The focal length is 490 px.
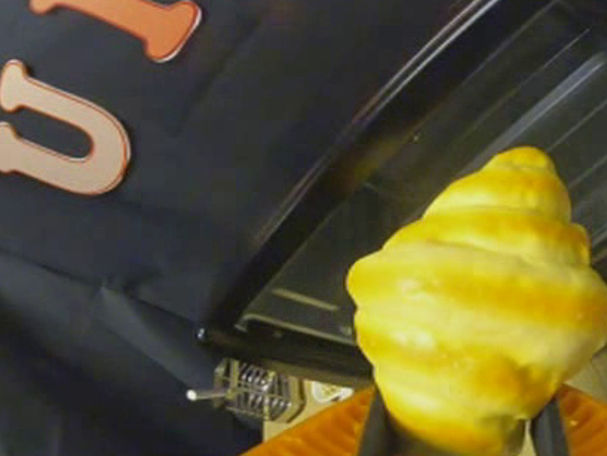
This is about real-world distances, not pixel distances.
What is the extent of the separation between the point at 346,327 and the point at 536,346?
191 millimetres

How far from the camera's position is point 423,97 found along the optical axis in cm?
16.4

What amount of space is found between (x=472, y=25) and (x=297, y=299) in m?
0.190

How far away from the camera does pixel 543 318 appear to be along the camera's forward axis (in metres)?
0.105

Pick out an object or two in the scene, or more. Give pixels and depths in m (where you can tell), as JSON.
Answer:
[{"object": "croissant", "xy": [480, 315], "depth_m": 0.109}, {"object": "oven", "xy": [569, 101]}]

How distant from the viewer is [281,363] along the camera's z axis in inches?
10.42

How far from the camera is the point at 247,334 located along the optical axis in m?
0.262

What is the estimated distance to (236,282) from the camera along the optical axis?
0.240 metres

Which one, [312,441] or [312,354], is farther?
[312,354]

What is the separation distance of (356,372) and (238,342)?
0.242ft

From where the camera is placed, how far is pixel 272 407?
60.9 cm

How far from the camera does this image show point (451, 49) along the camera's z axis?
0.149 meters

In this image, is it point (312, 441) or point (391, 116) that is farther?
point (391, 116)

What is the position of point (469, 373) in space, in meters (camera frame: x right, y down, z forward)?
(0.038, 0.041, 0.108)

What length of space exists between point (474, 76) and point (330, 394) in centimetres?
43.7

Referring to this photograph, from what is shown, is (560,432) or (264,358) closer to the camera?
(560,432)

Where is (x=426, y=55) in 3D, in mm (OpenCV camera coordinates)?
(39, -69, 155)

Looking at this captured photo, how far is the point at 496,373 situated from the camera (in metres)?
0.107
